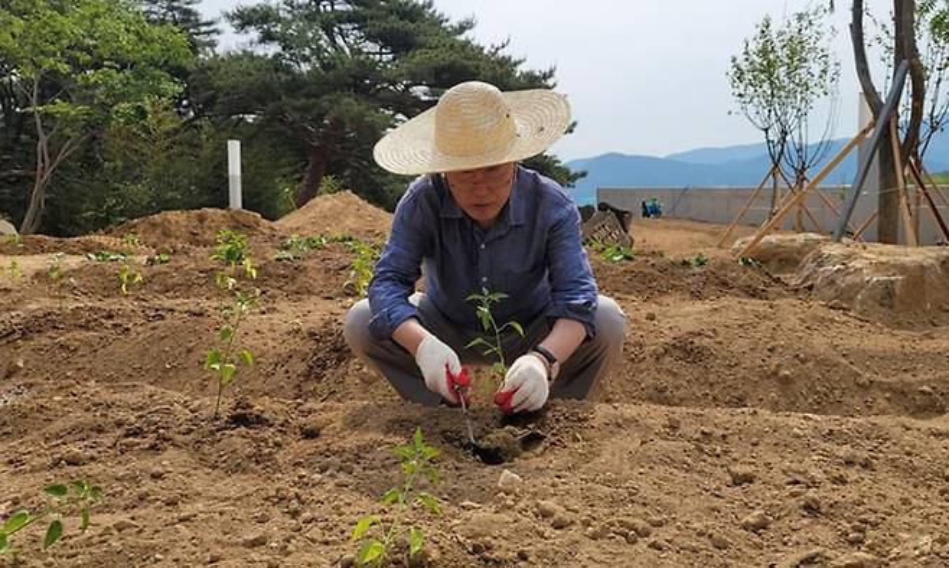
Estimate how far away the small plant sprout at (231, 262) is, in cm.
549.6
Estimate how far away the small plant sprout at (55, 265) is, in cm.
547.7
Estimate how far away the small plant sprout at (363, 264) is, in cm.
545.3
